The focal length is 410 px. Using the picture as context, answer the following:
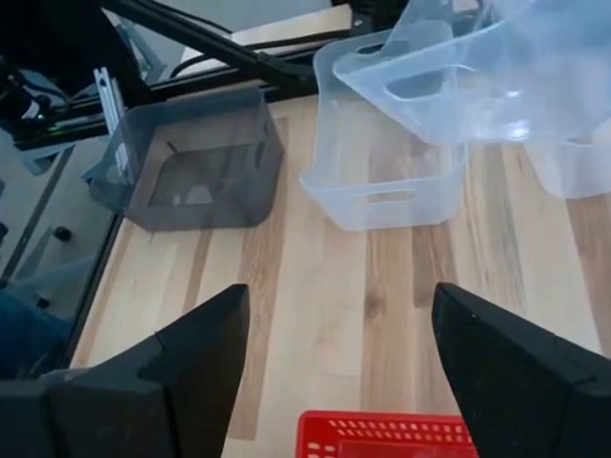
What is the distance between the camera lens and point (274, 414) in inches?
13.94

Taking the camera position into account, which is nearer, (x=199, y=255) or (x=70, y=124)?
(x=199, y=255)

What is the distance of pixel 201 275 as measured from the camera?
0.46 meters

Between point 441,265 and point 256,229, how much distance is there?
202mm

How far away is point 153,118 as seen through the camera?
570mm

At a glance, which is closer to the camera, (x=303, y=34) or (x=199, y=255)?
(x=199, y=255)

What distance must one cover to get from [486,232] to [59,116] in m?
0.71

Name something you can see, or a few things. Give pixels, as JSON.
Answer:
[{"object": "red mesh basket", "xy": [386, 434]}]

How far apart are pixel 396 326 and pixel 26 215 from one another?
2.29m

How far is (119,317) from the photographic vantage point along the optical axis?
46.4 centimetres

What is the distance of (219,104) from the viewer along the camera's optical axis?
0.53m

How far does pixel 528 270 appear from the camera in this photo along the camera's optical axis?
1.129ft

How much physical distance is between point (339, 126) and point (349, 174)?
78 millimetres

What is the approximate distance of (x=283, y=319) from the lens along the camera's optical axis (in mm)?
396

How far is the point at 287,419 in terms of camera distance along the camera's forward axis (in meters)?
0.35

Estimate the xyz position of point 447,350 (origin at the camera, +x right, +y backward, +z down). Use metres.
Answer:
(0.034, -0.099, 0.029)

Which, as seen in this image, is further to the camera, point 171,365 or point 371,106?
point 371,106

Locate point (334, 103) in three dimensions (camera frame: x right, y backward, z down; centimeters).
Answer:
(3.6, -51.9, -15.7)
